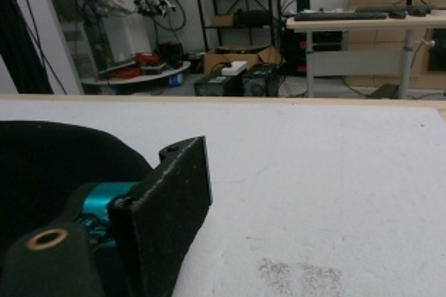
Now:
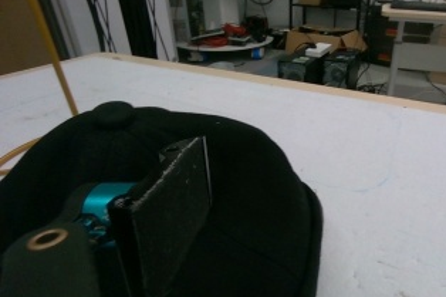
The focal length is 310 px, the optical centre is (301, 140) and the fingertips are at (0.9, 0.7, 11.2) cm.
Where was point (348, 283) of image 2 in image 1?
[215, 262]
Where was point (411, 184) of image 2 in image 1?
[288, 167]
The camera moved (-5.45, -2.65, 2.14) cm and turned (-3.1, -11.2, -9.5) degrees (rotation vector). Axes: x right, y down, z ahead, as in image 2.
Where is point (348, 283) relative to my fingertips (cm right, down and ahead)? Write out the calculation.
In image 1: (215, 262)
Lens distortion: small
With the camera's turn undone = (215, 262) rotated by (3.1, 11.2, 9.5) degrees = (262, 229)
Parallax in x = 262 - 348 = -86 px
Pixels from centre = 262 - 301 = -39 px
Depth = (focal length × move right - pixels from centre × move ahead) / parallax = (310 × (-5.45) - (-39) × 2.14) / (-86) = (-1689.5 - (-83.46)) / (-86) = -1606.04 / (-86) = 18.7 cm
Right of the camera = (x - centre x) × depth / focal length = (348 - 301) × 18.7 / 310 = 2.8 cm
Down from the camera = (y - centre y) × depth / focal length = (283 - 140) × 18.7 / 310 = 8.6 cm
From the fingertips = (right, down, depth) - fingertips = (2.8, 8.6, 18.7) - (0.9, 0.7, 11.2) = (1.9, 7.9, 7.5) cm
Between the fingers? no
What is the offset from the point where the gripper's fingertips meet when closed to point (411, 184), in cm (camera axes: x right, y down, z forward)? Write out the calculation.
In image 1: (288, 167)
Lens distortion: small
With the camera's turn undone = (288, 167) rotated by (3.1, 11.2, 9.5) degrees = (346, 153)
Parallax in x = 346 - 411 = -65 px
Pixels from centre = 346 - 301 = 45 px
Depth = (focal length × move right - pixels from centre × move ahead) / parallax = (310 × (-5.45) - 45 × 2.14) / (-65) = (-1689.5 - 96.3) / (-65) = -1785.8 / (-65) = 27.5 cm
Right of the camera = (x - centre x) × depth / focal length = (411 - 301) × 27.5 / 310 = 9.8 cm
Down from the camera = (y - centre y) × depth / focal length = (184 - 140) × 27.5 / 310 = 3.9 cm
From the fingertips = (right, down, depth) - fingertips = (9.8, 3.9, 27.5) - (0.9, 0.7, 11.2) = (8.9, 3.2, 16.3) cm
Between the fingers? no
